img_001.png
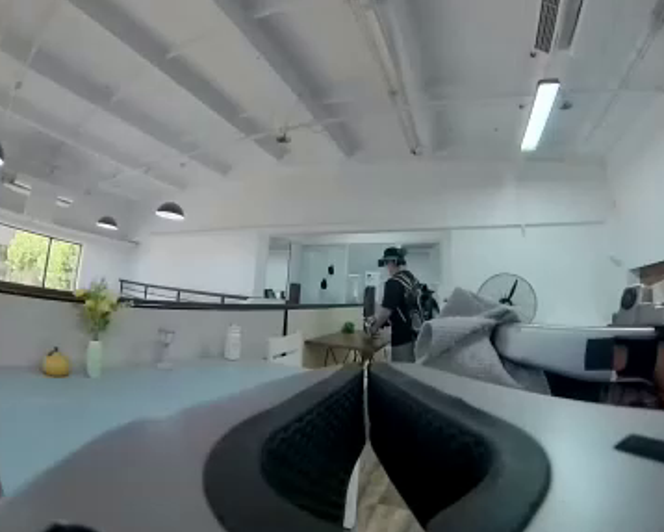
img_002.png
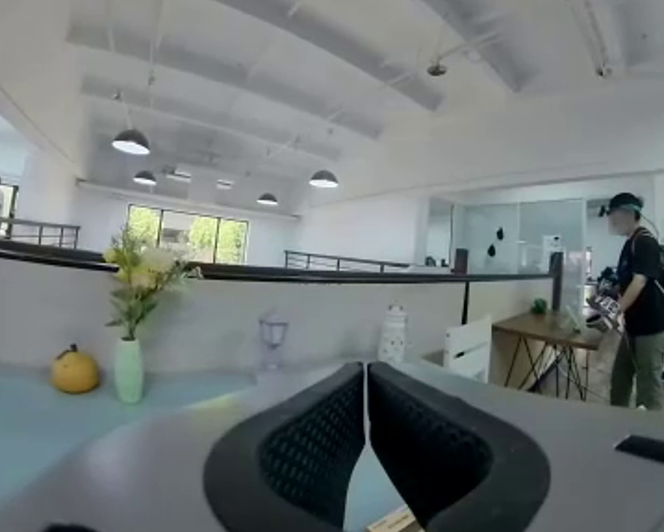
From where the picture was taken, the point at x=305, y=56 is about 10.4 feet away.
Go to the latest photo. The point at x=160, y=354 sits 2.0 feet from the camera.
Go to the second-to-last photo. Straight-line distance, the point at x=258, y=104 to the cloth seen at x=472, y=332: 14.4 feet.
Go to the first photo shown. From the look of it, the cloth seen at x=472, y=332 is 0.5 feet from the camera.
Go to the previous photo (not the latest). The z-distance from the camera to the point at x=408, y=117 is 10.3 feet.
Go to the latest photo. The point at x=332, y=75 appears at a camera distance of 11.6 feet.
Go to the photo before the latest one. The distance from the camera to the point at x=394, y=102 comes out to 9.6 feet.
